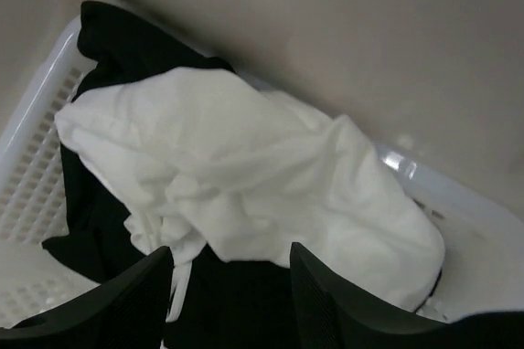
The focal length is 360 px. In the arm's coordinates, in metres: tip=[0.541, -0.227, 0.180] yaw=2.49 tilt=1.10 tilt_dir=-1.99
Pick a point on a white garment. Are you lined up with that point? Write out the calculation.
White garment: pixel (217, 162)
Going straight down, the gripper lands at: (285, 257)
Gap right in the picture ≈ -0.022 m
Gap up in the picture ≈ 0.050 m
Picture right, in the arm's axes = (cos(yaw), sin(yaw)) = (cos(2.49), sin(2.49)) = (-0.795, 0.606)
Picture up, in the arm's axes = (-sin(yaw), cos(yaw)) = (-0.606, -0.795)
Move = gap right × picture right + gap up × picture up = -0.022 × (-0.795, 0.606) + 0.050 × (-0.606, -0.795) = (-0.013, -0.053) m
Target = tip + move = (0.541, -0.227) + (-0.013, -0.053) = (0.528, -0.280) m
Length of the move = √((-0.013)² + (-0.053)²) = 0.055 m
Lined up (within 0.02 m)? 0.055 ≥ 0.02, so no
